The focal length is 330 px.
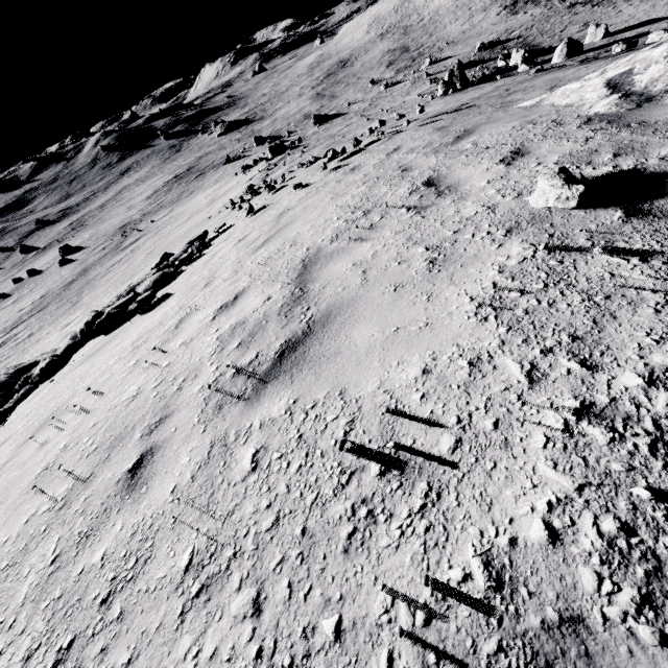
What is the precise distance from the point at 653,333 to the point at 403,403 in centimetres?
123

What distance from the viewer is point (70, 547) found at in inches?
85.9

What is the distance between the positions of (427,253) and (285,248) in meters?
2.67

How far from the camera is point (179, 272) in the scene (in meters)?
9.87

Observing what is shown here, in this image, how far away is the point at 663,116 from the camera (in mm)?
3578

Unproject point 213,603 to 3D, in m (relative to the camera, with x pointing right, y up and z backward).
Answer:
(-0.54, -1.20, -1.49)

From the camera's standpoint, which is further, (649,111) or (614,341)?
(649,111)

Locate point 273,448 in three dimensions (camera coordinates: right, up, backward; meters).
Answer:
(-0.37, -0.70, -2.04)

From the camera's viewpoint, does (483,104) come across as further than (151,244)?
No

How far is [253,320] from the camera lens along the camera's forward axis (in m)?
3.64

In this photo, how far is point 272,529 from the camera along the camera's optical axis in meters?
1.63

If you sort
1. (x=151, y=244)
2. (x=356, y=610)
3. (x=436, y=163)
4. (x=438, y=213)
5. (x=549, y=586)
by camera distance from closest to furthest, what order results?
1. (x=549, y=586)
2. (x=356, y=610)
3. (x=438, y=213)
4. (x=436, y=163)
5. (x=151, y=244)

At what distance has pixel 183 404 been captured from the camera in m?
2.94

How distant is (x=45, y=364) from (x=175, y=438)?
7.33 metres

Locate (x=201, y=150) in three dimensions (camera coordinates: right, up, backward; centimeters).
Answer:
(-2686, 3726, -6794)

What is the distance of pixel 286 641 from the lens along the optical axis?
126 cm

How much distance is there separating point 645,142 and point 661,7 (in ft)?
142

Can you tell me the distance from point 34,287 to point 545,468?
45.5 meters

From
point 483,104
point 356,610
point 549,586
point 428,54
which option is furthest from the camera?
point 428,54

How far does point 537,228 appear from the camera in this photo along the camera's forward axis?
107 inches

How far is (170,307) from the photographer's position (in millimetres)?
6277

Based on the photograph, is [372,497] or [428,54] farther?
[428,54]

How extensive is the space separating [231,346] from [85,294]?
87.0 feet
